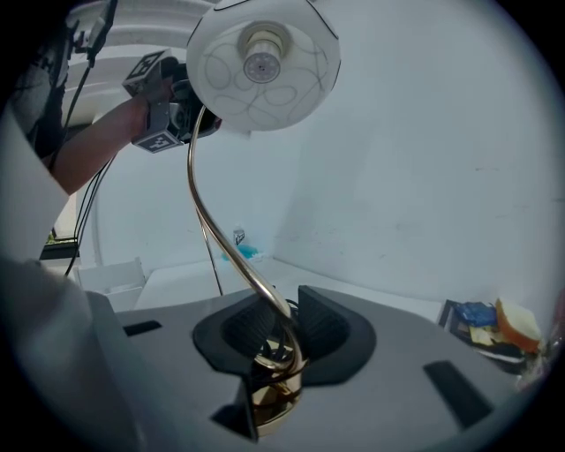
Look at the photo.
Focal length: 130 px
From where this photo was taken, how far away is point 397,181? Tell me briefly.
I'd estimate 10.7 in.
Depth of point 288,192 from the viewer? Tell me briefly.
Looks like 23.2 in.
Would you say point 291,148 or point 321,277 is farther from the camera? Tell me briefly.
point 291,148
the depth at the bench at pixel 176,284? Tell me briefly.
Estimated at 16.4 in.
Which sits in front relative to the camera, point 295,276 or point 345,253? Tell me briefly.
Going with point 345,253.
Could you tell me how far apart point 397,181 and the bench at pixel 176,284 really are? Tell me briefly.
It's about 32.2 in.
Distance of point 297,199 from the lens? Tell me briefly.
Estimated at 21.8 in.
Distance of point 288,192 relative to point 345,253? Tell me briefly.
The distance is about 13.9 in.
